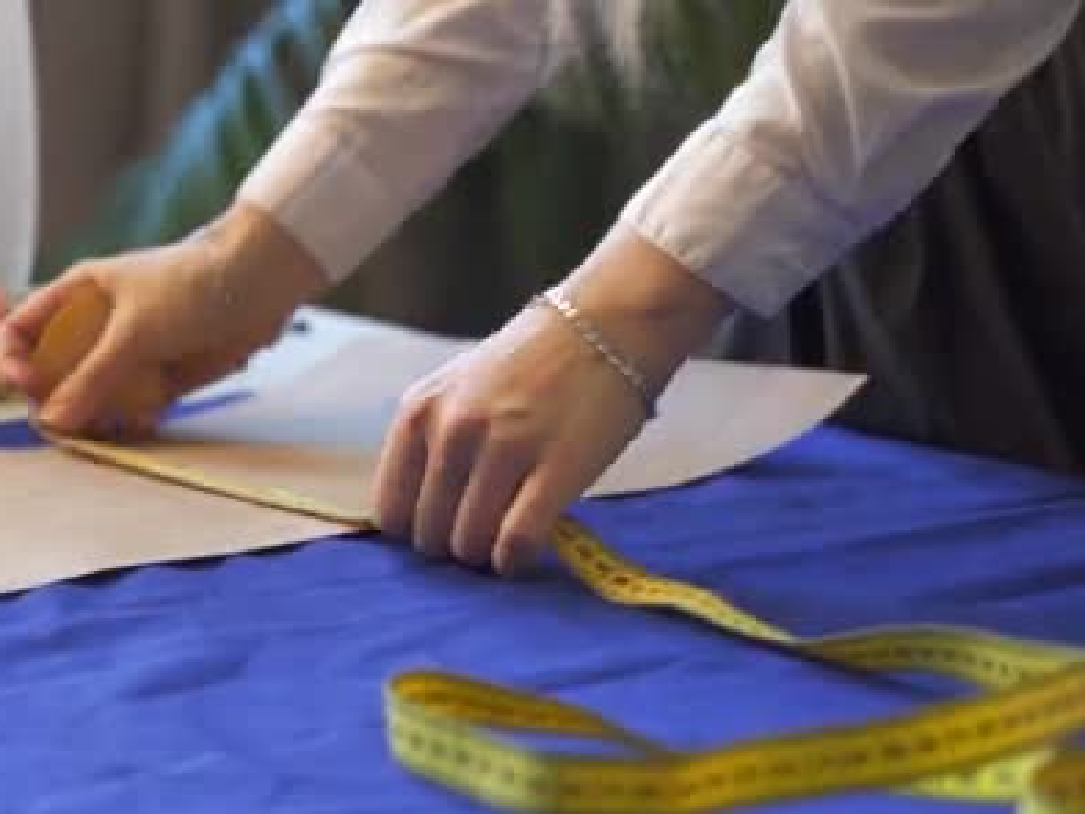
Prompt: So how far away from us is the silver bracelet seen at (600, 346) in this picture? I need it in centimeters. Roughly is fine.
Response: It's 137 centimeters away.

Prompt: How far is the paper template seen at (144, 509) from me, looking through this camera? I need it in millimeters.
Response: 1469 millimeters or so.

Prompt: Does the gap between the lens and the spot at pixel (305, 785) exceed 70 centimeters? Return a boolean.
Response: True

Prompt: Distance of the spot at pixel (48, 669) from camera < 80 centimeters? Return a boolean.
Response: False

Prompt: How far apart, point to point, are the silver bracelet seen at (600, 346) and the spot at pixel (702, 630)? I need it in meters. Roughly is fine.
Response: Around 0.12 meters.

